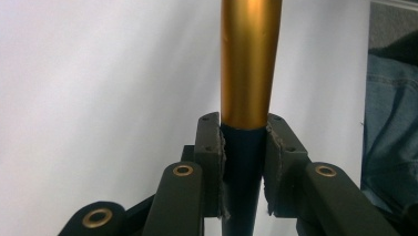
Question: Which lies at the greater depth: the makeup brush at (250, 68) or pixel (64, 126)?
Answer: The more distant is pixel (64, 126).

Question: How far off is the makeup brush at (250, 68) from pixel (411, 128)?
Answer: Straight line: 0.303 meters.

Question: Which is closer to where the photo was taken from, pixel (73, 0) or pixel (348, 81)?
Answer: The closer one is pixel (348, 81).

